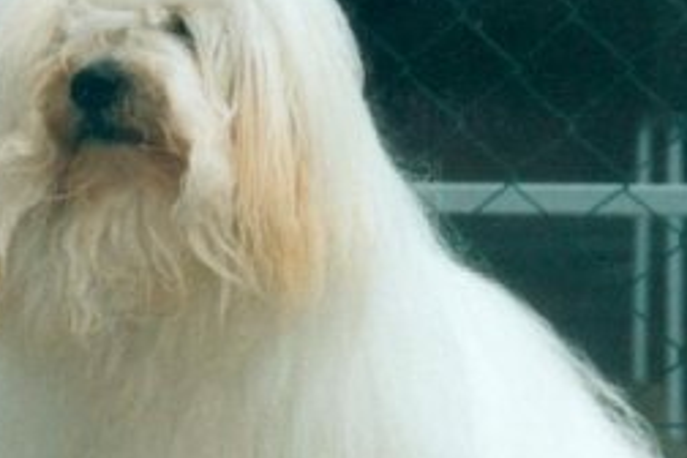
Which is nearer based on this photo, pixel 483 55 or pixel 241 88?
pixel 241 88

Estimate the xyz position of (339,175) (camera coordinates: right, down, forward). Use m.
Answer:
(0.00, -0.04, 2.02)

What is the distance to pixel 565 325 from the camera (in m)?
3.25

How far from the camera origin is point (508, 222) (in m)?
3.08

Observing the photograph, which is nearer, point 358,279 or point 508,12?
point 358,279

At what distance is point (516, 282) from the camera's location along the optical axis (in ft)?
10.4

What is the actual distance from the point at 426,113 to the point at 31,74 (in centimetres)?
124

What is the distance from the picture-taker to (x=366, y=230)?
2.03m

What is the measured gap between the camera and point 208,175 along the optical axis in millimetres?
1945

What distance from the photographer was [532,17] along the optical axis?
3.31 m

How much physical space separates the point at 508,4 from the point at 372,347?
1.32m

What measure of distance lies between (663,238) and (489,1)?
1.34 ft

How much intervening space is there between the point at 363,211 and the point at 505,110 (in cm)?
123

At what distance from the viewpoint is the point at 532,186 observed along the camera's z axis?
2769 mm

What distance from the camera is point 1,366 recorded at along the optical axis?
2128 mm

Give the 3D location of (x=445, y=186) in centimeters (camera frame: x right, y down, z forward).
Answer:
(11, -5, 273)

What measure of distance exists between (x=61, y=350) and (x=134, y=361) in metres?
0.06

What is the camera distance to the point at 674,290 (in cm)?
344

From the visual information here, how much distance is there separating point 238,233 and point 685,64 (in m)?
1.46

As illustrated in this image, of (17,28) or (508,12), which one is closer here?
(17,28)

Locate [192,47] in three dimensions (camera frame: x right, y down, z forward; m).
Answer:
(-0.12, -0.15, 2.00)
